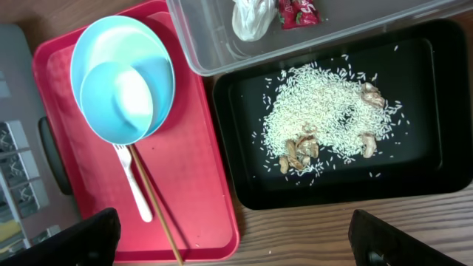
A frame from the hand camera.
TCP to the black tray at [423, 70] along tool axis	21.2 cm
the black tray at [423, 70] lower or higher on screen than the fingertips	higher
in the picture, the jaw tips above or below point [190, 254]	above
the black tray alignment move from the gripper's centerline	21.9 cm right, 2.2 cm up
